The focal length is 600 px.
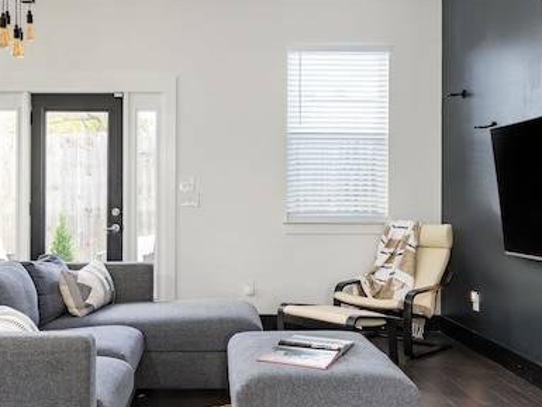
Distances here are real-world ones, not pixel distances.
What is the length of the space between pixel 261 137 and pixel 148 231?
4.09 ft

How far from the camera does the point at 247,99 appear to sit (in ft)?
16.5

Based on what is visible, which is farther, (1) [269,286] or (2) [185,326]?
(1) [269,286]

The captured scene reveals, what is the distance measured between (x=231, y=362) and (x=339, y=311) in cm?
167

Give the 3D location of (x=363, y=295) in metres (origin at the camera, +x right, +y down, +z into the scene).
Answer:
(0.75, 0.74, 4.94)

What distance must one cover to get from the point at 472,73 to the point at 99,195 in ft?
10.3

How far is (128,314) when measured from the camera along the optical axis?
356 cm

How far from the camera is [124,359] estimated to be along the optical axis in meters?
2.82

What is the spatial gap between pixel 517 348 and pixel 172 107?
10.3 ft

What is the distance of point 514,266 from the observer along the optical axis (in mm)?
4057

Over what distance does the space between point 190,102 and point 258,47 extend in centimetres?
74

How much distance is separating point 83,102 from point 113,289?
180cm

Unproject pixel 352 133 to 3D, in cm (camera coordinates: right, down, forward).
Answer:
(70, -61, 518)

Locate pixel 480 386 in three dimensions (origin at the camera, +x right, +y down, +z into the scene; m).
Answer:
(1.27, 1.11, 3.75)

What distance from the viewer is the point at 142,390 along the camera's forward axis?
3.47 meters

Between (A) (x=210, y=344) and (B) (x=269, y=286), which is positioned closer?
(A) (x=210, y=344)

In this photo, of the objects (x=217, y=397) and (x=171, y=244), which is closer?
(x=217, y=397)

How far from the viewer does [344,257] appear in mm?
5139

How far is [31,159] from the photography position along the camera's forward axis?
16.0 feet

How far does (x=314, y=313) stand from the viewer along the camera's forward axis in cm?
425

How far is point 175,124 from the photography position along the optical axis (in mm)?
4955
